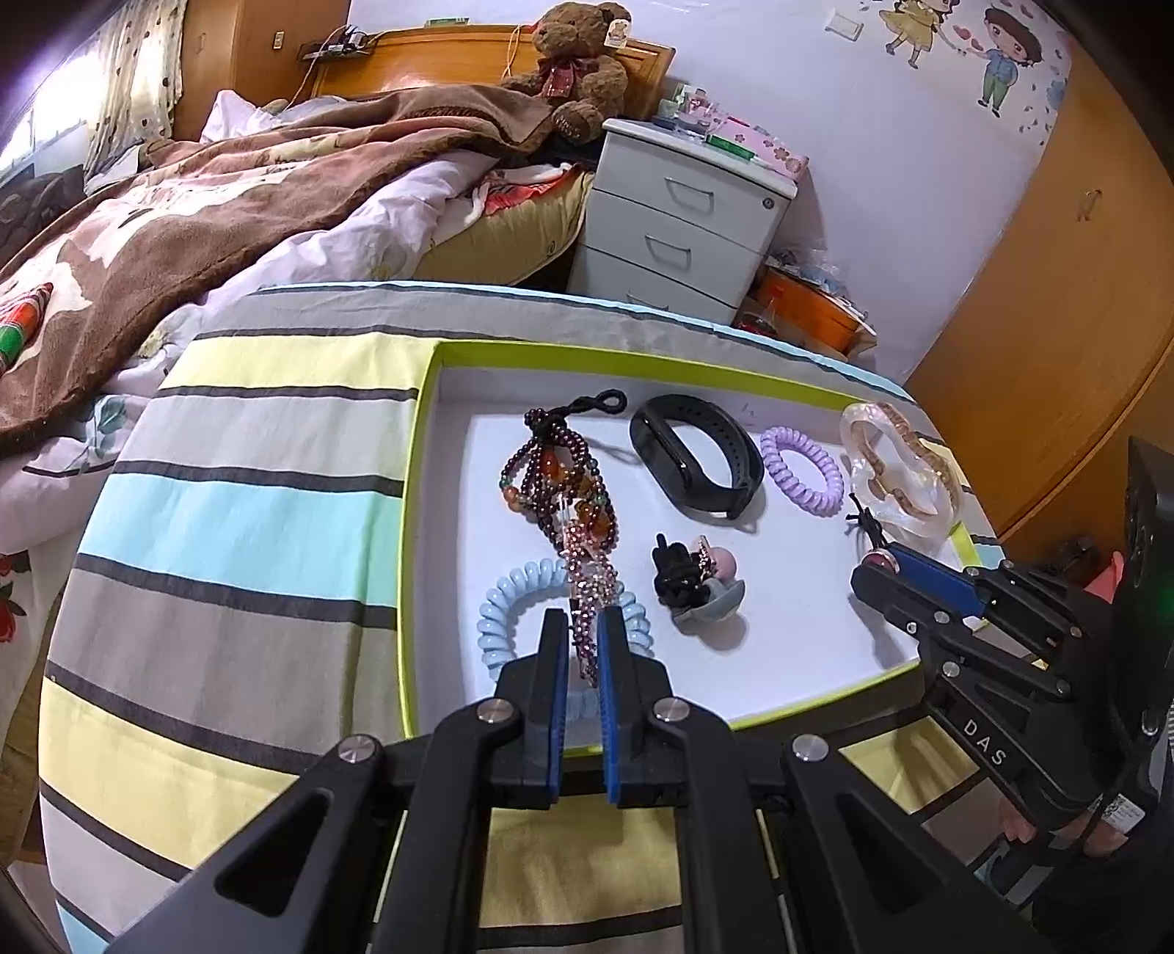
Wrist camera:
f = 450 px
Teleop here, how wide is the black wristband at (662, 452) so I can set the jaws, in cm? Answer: 6.2 centimetres
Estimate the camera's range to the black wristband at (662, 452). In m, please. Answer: 0.180 metres
